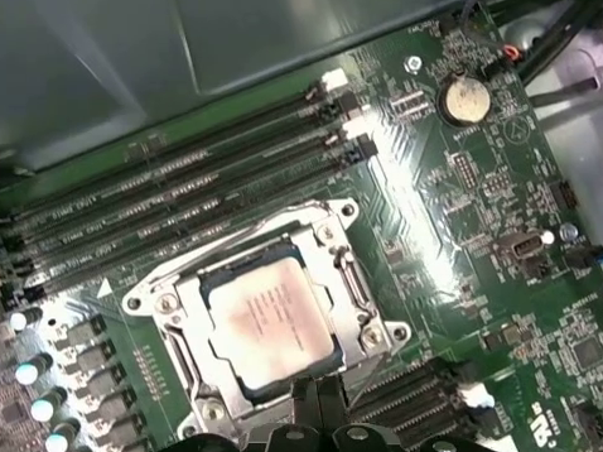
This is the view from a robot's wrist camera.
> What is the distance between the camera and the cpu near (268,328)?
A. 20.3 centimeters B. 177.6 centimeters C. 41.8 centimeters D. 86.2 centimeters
A
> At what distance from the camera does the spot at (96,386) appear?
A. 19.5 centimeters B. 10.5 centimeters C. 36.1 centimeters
A
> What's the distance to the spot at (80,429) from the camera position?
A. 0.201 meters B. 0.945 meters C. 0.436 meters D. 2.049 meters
A
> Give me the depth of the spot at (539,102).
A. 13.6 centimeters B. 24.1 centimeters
B
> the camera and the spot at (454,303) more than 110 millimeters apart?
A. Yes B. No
A
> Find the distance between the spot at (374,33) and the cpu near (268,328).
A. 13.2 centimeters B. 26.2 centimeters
A
